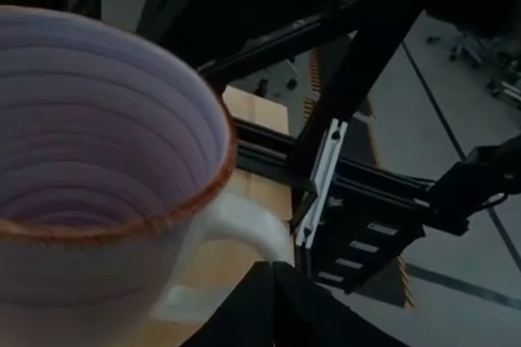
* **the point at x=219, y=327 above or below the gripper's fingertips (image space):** below
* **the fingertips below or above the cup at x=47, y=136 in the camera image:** below
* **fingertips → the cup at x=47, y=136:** 91 mm
